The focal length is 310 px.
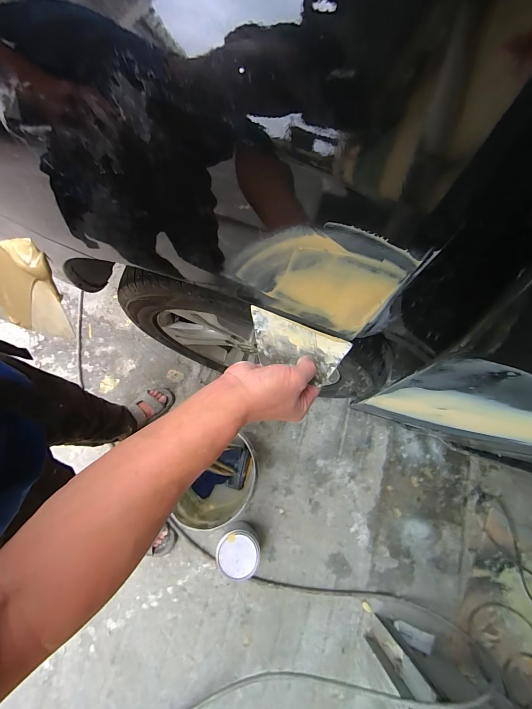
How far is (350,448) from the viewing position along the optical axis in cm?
114.8

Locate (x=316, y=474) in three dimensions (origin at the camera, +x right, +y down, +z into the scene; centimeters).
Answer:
(17.4, 41.0, 112.5)

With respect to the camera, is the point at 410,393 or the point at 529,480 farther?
the point at 529,480

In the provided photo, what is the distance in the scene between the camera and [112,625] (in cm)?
102.8

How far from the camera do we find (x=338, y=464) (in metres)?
1.132

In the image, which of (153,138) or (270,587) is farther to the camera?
(270,587)

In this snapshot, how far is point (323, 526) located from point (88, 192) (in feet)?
3.742

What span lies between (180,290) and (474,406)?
1.515ft

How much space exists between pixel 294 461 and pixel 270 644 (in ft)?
1.683

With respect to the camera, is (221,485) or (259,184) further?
(221,485)

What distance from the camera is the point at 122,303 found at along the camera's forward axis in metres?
0.716

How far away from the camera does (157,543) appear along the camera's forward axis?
104.1 centimetres

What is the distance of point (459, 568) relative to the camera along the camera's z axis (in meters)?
1.064

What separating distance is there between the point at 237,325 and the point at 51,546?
535 mm

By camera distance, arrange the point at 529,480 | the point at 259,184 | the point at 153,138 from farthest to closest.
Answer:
the point at 529,480 > the point at 259,184 > the point at 153,138

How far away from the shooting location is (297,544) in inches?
42.33

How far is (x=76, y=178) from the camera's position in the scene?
0.273 m

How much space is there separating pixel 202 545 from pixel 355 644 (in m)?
0.524

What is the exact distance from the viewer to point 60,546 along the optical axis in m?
0.241

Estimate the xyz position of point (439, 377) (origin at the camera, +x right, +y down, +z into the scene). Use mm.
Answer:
(128, 15, 235)

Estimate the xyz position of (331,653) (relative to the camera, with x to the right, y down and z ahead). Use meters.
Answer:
(0.192, 0.887, 1.011)

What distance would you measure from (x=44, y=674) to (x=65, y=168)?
1.477 m

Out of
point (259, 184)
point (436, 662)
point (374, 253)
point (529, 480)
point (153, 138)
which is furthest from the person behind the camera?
point (529, 480)
